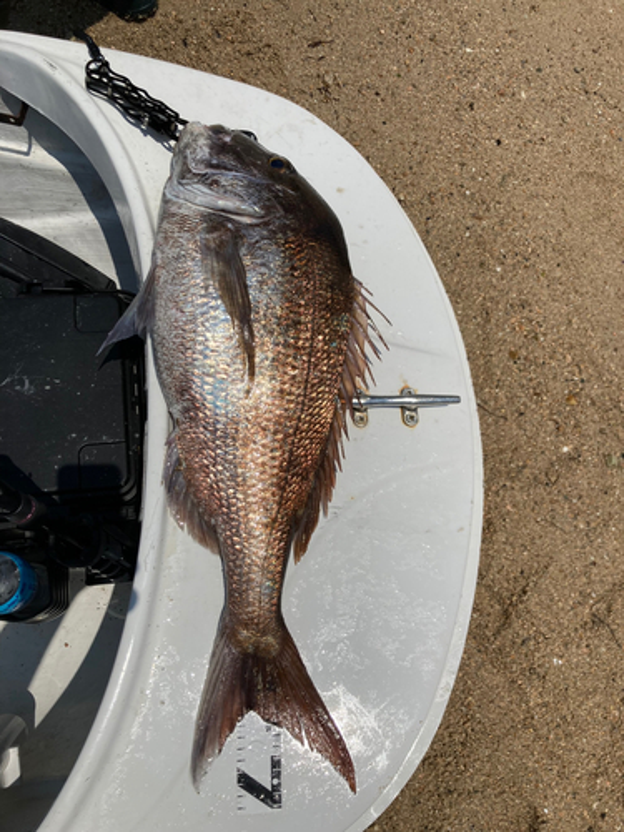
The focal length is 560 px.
Question: Is it the case that the whole fish is closer to the camera than the point at (70, 59)? (Y/N)
Answer: Y

Question: Find the distance between the point at (227, 405) and the camera.
Answer: The depth is 54.7 centimeters.

Question: How much distance separates the camera from the point at (84, 621)?
Answer: Its depth is about 78.2 centimeters.

Question: what is distance between the measuring ruler at (258, 767) and the whole fish at (253, 403)
Answer: Best guess: 36.6 centimeters.

Question: Depth-wise, which is further back, the black chain or the measuring ruler?
Answer: The black chain.

Question: Please report the distance between the lens and the point at (187, 674).
Answer: Maybe 56.8 centimeters.

